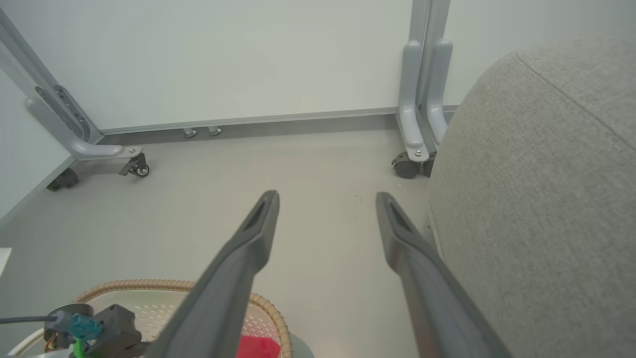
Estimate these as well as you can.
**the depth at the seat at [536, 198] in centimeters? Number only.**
15.6

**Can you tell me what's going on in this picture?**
A two-fingered gripper is open above a pale grey floor, with a woven-rimmed basket of items below, a rounded grey fabric-covered object on the right, and white panels on wheeled stands behind.

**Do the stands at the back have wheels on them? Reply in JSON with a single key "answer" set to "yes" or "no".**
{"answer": "yes"}

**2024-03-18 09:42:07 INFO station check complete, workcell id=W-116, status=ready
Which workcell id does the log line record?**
The log line records workcell id W-116.

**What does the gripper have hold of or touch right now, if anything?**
Nothing, it's empty

